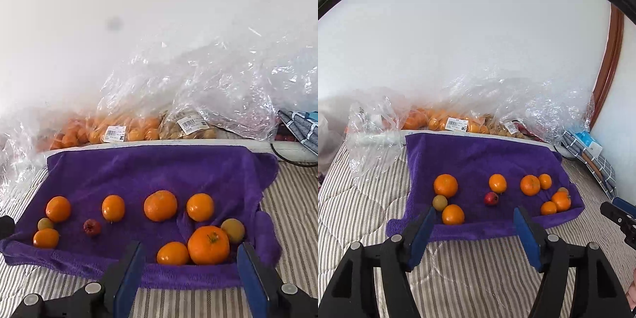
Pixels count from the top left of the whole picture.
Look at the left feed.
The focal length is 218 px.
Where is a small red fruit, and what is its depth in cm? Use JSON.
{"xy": [91, 227], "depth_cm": 25.9}
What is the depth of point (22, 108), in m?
0.454
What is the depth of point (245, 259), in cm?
10.1
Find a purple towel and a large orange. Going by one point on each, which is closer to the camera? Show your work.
Purple towel: at (151, 170), depth: about 34.3 cm
Large orange: at (208, 245), depth: about 20.6 cm
Compare the depths: 20.6 < 34.3
Closer to the camera: large orange
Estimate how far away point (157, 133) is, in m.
0.412
